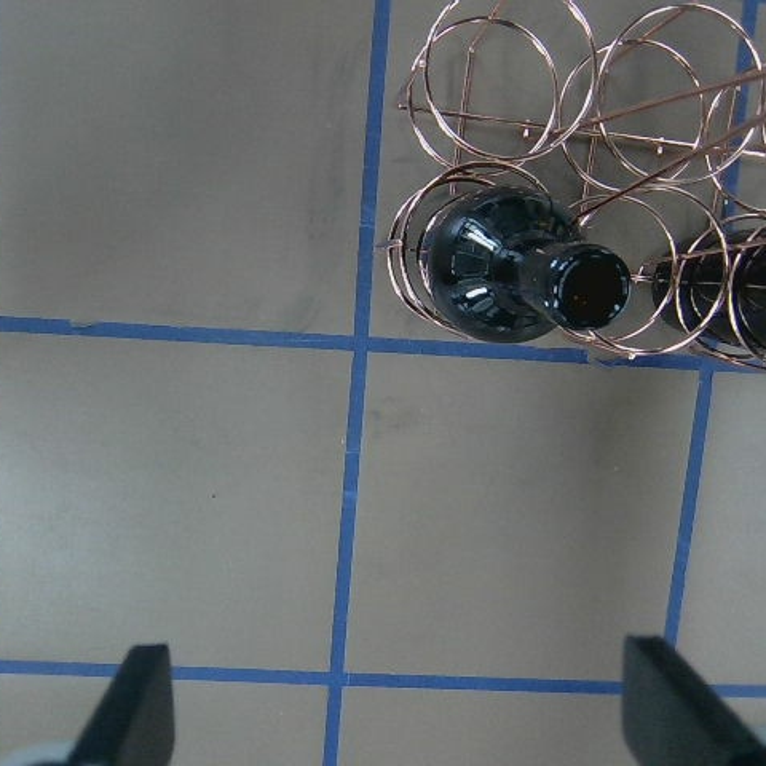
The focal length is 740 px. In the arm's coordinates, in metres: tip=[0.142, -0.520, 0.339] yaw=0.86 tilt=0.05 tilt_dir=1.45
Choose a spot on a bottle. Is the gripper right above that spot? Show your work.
Bottle: pixel (513, 270)
Where the gripper would land: (335, 427)
Offset right in the image ≈ 0.066 m
Offset up in the image ≈ 0.091 m
Image right, in the arm's axes = (cos(yaw), sin(yaw)) = (cos(0.86), sin(0.86)) = (0.652, 0.758)
Image up, in the arm's axes = (-sin(yaw), cos(yaw)) = (-0.758, 0.652)
Move = offset right * image right + offset up * image up = 0.066 * (0.652, 0.758) + 0.091 * (-0.758, 0.652) = (-0.026, 0.109) m
Goal = tip + move = (0.142, -0.520) + (-0.026, 0.109) = (0.116, -0.411) m
Distance to move = sqrt((-0.026)^2 + 0.109^2) = 0.112 m
Lined up (within 0.02 m)? 0.112 >= 0.02, so no
